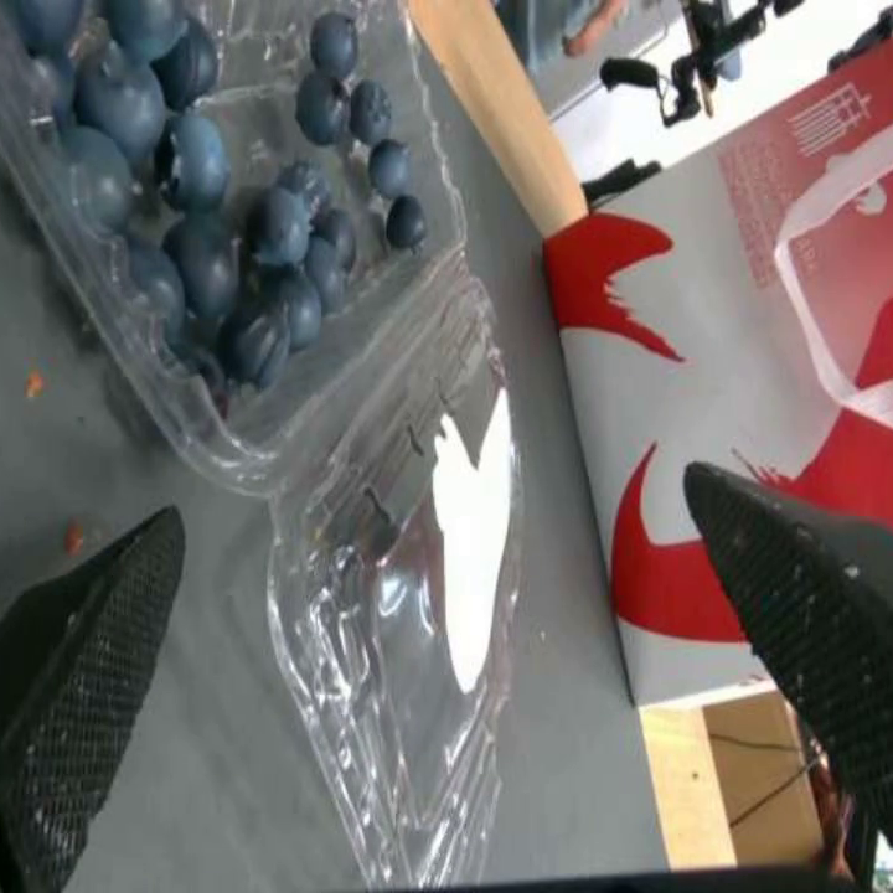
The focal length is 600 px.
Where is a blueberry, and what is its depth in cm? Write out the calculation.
Position in the image: (192, 169)
Endpoints: (155, 161), (228, 161)
Span in the image = 228 − 155 = 73 px
Actual span ≈ 1.8 cm
Distance = focal length × actual span / span in the image = 600 × 1.8 / 73 = 14.8 cm
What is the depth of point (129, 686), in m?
0.098
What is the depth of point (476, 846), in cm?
21.1
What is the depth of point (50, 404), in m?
0.126
